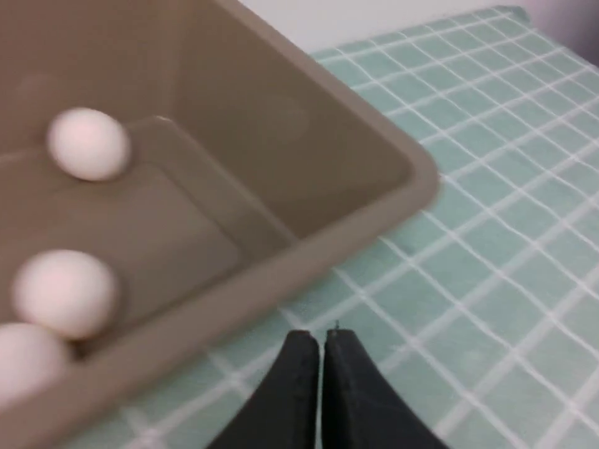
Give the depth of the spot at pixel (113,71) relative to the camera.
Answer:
35.4 cm or so.
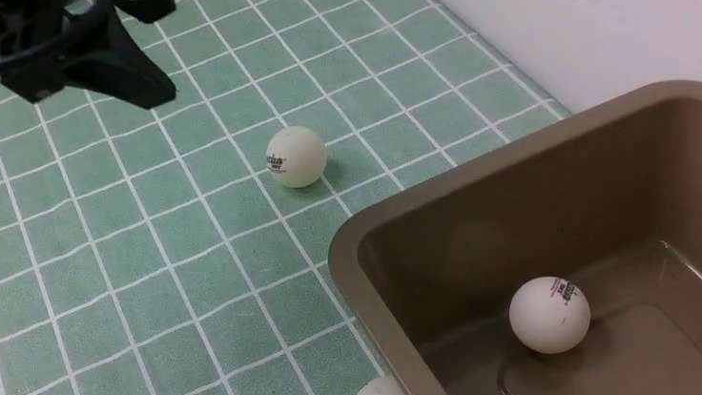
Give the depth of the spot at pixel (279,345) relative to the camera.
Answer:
49.3 cm or so.
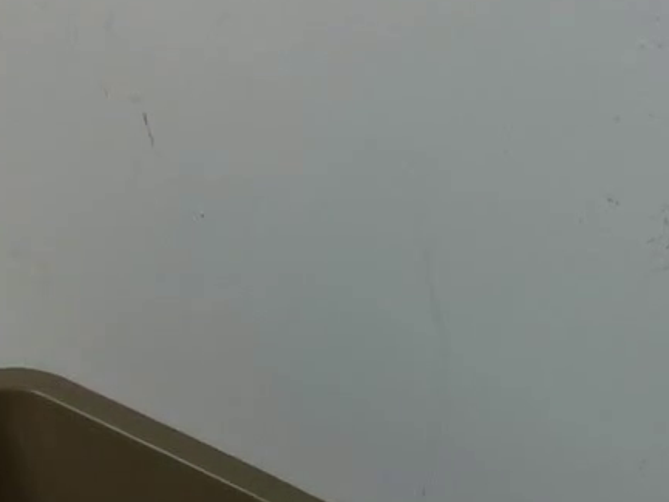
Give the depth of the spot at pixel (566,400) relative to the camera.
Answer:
49.6 cm or so.
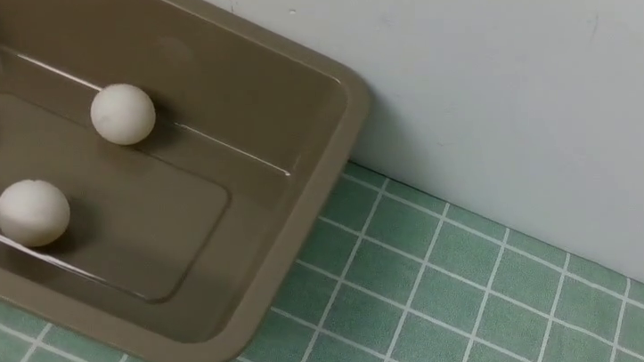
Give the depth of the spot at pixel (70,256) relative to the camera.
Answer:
51.5 cm or so.
